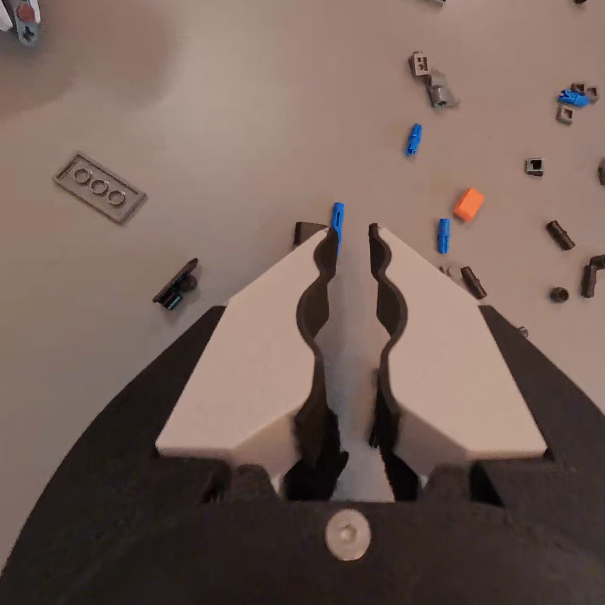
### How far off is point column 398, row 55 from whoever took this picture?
0.18 m

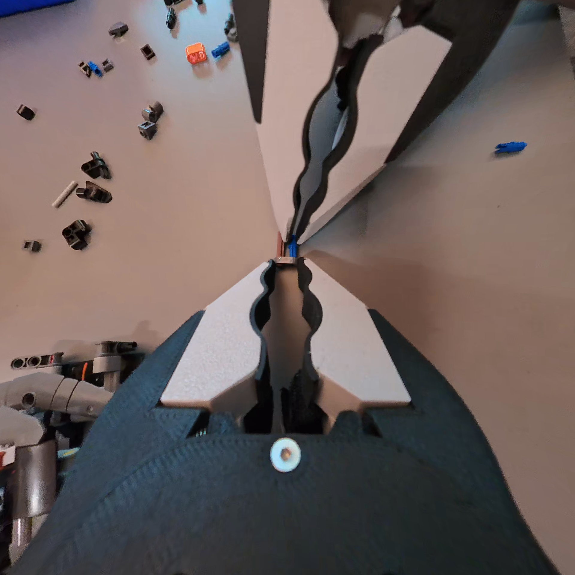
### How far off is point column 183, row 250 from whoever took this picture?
0.16 m

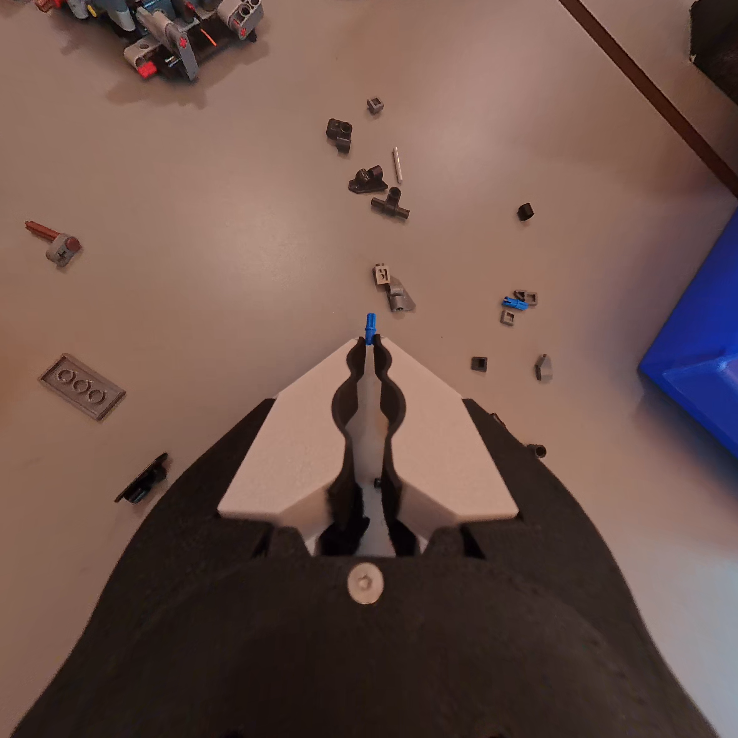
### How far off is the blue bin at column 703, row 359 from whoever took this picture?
0.16 m

